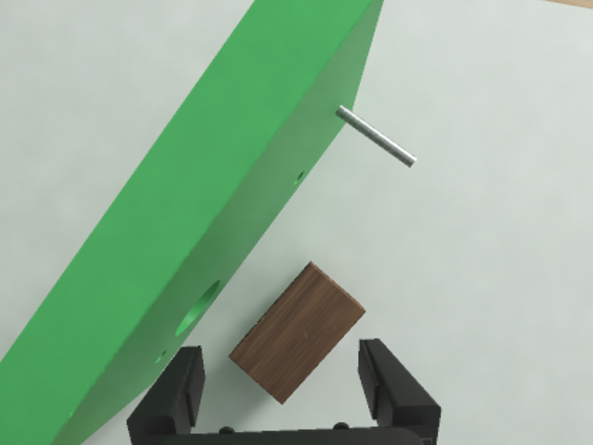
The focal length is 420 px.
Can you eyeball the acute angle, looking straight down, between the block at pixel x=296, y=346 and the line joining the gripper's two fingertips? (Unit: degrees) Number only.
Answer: 47
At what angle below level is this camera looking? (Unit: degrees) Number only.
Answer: 86
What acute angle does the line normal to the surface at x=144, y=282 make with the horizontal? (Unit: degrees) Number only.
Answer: 90
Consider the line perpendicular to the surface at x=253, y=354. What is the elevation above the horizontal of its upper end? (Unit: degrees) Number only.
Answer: 90
